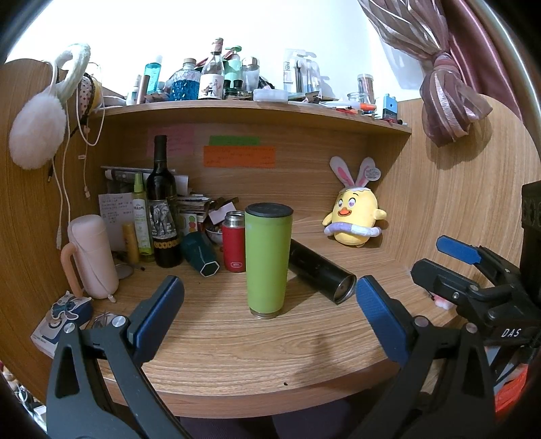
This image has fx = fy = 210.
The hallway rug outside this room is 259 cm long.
I need to know which of the wooden desk @ column 270, row 344 and the yellow plush chick @ column 353, row 215 is farther from the camera. Answer in JSON.
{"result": "yellow plush chick"}
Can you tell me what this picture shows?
A black gripper reaches toward a curved wooden desk holding a green tumbler, bottles and a plush toy, with more bottles on a shelf above.
What's the z-distance of the wine bottle @ column 163, row 209 from the camera in metres? Answer in JSON.
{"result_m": 0.396}
From the camera, how far is the red flask @ column 234, row 241 in metres? Answer in JSON.
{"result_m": 0.424}
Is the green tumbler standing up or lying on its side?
Standing upright
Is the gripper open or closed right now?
The gripper is open.
Looking from the camera, how much further away is the black cylinder @ column 320, row 269 than the tall green cup @ column 266, row 261 in metres? Answer in JSON.
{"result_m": 0.094}
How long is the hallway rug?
259 cm
